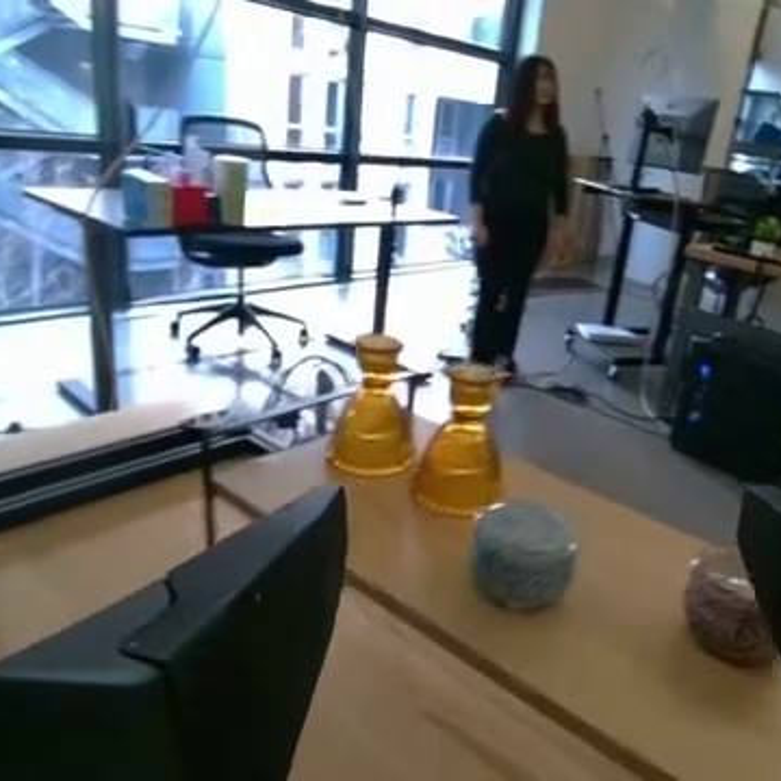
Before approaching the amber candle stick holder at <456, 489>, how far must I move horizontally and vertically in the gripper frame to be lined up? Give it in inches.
Move 1.4 inches left and 6.8 inches down.
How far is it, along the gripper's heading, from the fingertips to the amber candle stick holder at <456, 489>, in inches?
Close to 13.0 inches.
